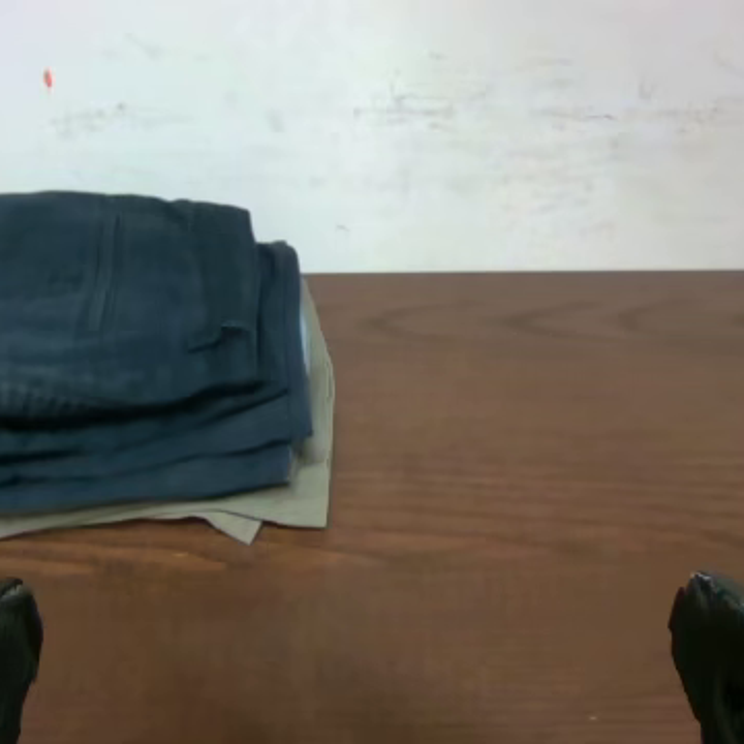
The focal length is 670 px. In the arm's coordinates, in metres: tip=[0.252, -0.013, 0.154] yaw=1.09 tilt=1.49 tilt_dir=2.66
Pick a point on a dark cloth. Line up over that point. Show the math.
Dark cloth: pixel (48, 354)
Going straight down, the gripper lands: below the picture
Error right in the picture: about -0.154 m
Error up in the picture: about 0.231 m
Picture right, in the arm's axes = (cos(yaw), sin(yaw)) = (cos(1.09), sin(1.09)) = (0.462, 0.887)
Picture up, in the arm's axes = (-sin(yaw), cos(yaw)) = (-0.887, 0.462)
Move = error right * picture right + error up * picture up = -0.154 * (0.462, 0.887) + 0.231 * (-0.887, 0.462) = (-0.276, -0.030) m
New position = tip + move = (0.252, -0.013) + (-0.276, -0.030) = (-0.024, -0.043) m
Length of the move = sqrt((-0.276)^2 + (-0.030)^2) = 0.278 m
Lined up before moving (within 0.02 m)? 0.278 >= 0.02, so no
